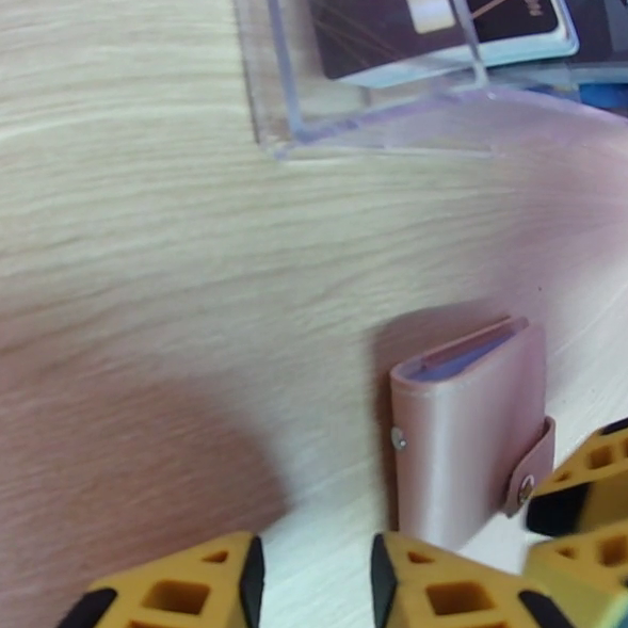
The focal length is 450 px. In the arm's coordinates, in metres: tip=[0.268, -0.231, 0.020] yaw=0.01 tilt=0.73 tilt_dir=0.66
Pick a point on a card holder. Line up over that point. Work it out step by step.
Card holder: at (466, 433)
Spot straight below the gripper: (285, 526)
Gap right in the picture ≈ 0.042 m
Gap up in the picture ≈ 0.021 m
Picture right, in the arm's axes = (cos(yaw), sin(yaw)) = (cos(0.01), sin(0.01)) = (1.000, 0.010)
Picture up, in the arm's axes = (-sin(yaw), cos(yaw)) = (-0.010, 1.000)
Move = gap right × picture right + gap up × picture up = 0.042 × (1.000, 0.010) + 0.021 × (-0.010, 1.000) = (0.042, 0.021) m
Target = tip + move = (0.268, -0.231) + (0.042, 0.021) = (0.310, -0.210) m
Distance to move = √(0.042² + 0.021²) = 0.047 m
Lined up already (within 0.02 m)? 0.047 ≥ 0.02, so no
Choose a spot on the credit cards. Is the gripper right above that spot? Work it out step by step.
Credit cards: at (446, 25)
Spot straight below the gripper: (285, 526)
Gap right in the picture ≈ 0.011 m
Gap up in the picture ≈ 0.109 m
Picture right, in the arm's axes = (cos(yaw), sin(yaw)) = (cos(0.01), sin(0.01)) = (1.000, 0.010)
Picture up, in the arm's axes = (-sin(yaw), cos(yaw)) = (-0.010, 1.000)
Move = gap right × picture right + gap up × picture up = 0.011 × (1.000, 0.010) + 0.109 × (-0.010, 1.000) = (0.010, 0.109) m
Target = tip + move = (0.268, -0.231) + (0.010, 0.109) = (0.278, -0.122) m
Distance to move = √(0.010² + 0.109²) = 0.109 m
Lined up (within 0.02 m)? 0.109 ≥ 0.02, so no
